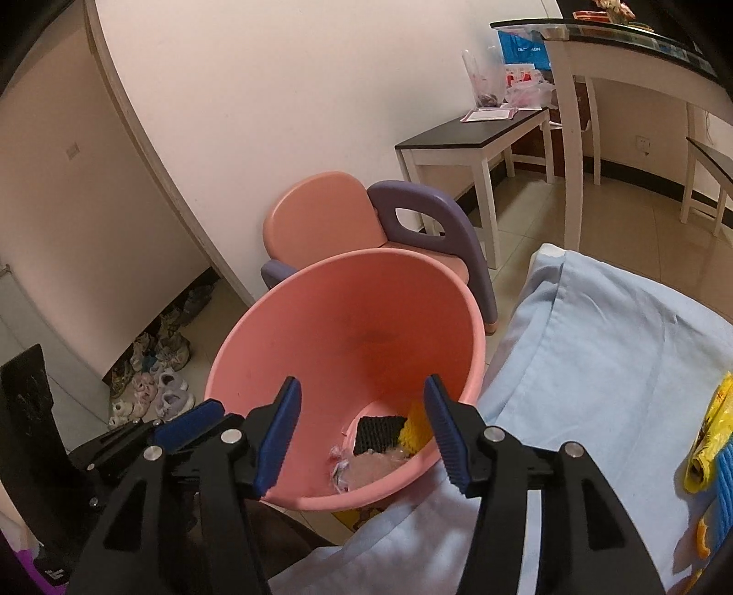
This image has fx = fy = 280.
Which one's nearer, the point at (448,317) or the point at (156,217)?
the point at (448,317)
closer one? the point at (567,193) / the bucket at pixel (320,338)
the bucket at pixel (320,338)
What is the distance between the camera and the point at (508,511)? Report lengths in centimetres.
approximately 4.6 cm
